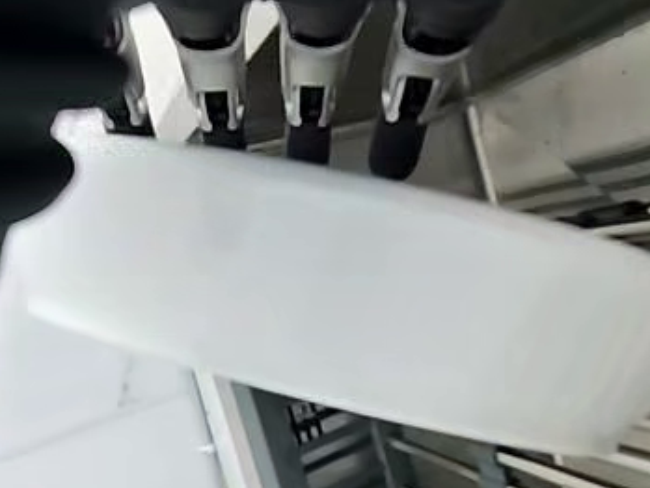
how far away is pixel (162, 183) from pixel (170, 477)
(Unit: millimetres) 418 millimetres
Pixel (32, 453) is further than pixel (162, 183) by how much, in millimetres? 309 millimetres
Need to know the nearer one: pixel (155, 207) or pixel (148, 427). pixel (155, 207)
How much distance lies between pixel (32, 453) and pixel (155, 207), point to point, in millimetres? 392 millimetres
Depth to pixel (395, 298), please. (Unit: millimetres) 82 millimetres
